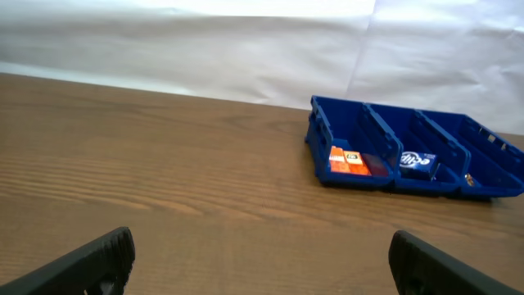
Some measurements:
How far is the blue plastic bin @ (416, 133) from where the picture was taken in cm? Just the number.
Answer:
46.3
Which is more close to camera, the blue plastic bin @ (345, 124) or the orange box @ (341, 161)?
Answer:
orange box
